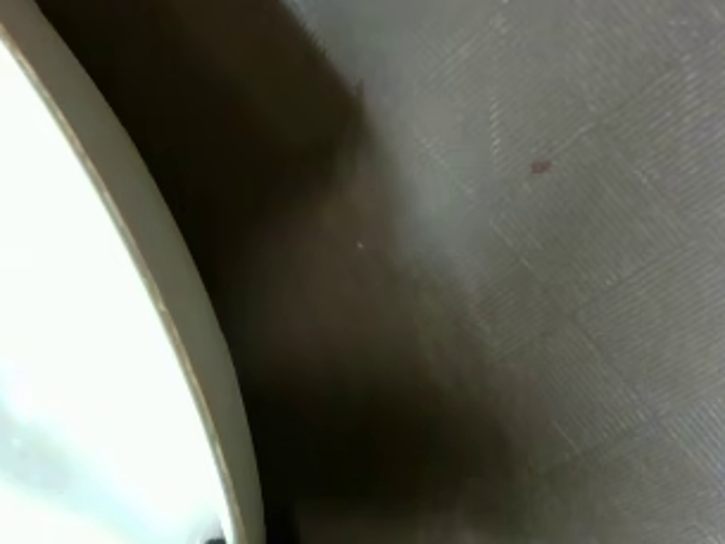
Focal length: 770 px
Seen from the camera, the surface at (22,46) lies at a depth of 7 centimetres.
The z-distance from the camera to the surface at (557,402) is 8 centimetres.
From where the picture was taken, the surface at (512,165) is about 7 centimetres away.
